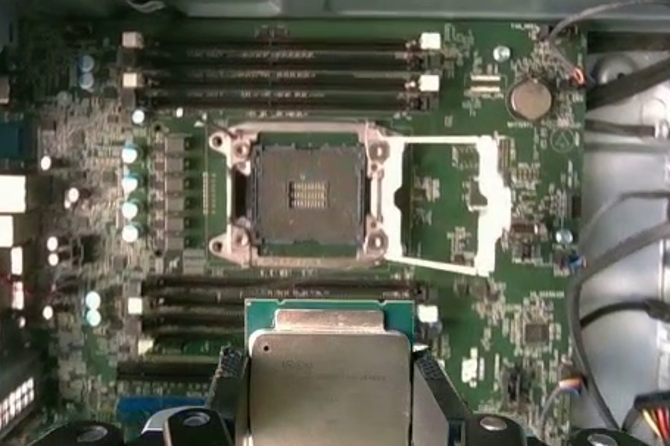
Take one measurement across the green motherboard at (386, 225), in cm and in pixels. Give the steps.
Actual size ≈ 28.4 cm
Edges: (43, 225), (576, 225)
Size in the image = 576 − 43 = 533 px
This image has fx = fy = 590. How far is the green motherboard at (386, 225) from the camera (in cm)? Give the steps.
Depth = focal length × actual size / size in the image = 590 × 28.4 / 533 = 31.4 cm
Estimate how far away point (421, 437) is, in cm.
14.2
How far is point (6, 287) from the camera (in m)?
0.301
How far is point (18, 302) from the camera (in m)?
0.302
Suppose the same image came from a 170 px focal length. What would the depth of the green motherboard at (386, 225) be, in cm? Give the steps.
Depth = focal length × actual size / size in the image = 170 × 28.4 / 533 = 9.1 cm
